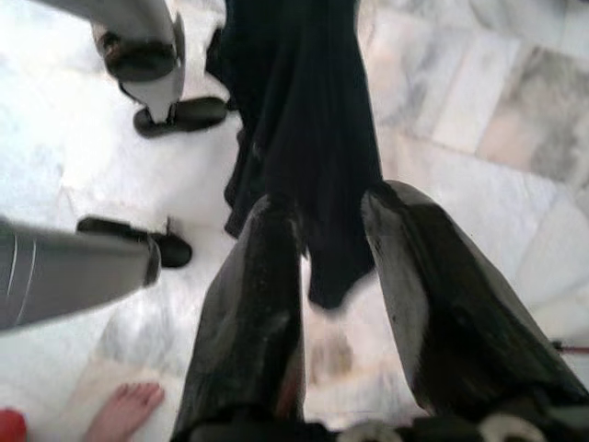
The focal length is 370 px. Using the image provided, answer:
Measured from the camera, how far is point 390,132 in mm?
835

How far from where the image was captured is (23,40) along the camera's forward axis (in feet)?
2.503

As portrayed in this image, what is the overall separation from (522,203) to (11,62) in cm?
115.7

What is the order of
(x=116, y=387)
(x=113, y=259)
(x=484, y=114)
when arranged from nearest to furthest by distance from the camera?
(x=113, y=259) → (x=116, y=387) → (x=484, y=114)

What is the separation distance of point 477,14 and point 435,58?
6.14 inches

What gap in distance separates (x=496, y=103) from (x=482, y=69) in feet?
0.284

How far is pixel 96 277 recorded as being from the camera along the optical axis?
0.343 m

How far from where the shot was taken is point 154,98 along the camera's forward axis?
0.525 meters

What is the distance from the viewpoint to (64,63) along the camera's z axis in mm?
766

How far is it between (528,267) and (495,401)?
0.937 metres

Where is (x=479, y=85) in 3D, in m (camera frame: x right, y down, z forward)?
(0.429, -0.307, 0.865)

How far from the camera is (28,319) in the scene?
0.901ft

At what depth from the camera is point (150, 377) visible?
75.7cm

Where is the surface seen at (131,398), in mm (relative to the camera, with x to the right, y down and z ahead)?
(-334, 367, 742)

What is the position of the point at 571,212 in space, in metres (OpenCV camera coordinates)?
(0.646, -0.010, 0.869)

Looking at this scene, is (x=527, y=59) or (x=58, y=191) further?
(x=527, y=59)

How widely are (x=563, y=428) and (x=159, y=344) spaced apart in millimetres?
807

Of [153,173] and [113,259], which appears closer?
[113,259]

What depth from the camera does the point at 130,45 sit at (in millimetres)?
393

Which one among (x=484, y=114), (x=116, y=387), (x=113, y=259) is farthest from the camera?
(x=484, y=114)

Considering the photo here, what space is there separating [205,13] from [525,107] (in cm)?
76.4

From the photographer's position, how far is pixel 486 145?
0.857 meters
